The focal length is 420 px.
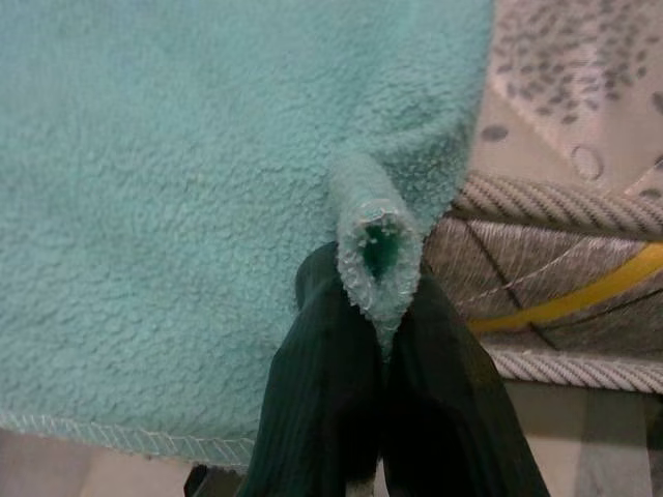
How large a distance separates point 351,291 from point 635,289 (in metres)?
0.086

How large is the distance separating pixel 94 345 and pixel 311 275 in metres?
0.049

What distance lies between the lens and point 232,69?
0.106 m

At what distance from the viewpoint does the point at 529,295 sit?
108 mm

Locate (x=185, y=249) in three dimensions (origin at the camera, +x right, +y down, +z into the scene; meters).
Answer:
(-0.031, 0.001, 0.091)

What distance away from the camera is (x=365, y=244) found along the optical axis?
0.225ft

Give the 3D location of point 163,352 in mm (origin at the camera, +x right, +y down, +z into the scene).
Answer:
(-34, 22, 87)

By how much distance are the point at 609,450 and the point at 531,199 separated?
0.592 metres

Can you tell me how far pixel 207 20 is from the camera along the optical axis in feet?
0.357

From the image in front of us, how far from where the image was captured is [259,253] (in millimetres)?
93

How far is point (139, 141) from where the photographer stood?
9.6cm

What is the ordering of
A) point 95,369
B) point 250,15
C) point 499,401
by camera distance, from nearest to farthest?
1. point 499,401
2. point 95,369
3. point 250,15

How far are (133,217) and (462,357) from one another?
0.072 metres

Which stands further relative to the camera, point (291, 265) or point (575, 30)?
point (575, 30)

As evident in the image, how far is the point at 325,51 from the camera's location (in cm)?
10.6

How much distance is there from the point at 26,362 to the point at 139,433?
0.026 metres

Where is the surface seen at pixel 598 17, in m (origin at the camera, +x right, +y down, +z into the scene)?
(0.082, -0.070, 0.131)

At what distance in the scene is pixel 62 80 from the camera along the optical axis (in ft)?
0.327

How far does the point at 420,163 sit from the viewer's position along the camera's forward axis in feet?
0.309

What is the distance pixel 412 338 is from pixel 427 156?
0.156ft

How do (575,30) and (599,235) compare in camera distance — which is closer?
(599,235)

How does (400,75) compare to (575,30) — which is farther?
(575,30)

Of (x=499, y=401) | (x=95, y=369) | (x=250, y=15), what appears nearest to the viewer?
(x=499, y=401)
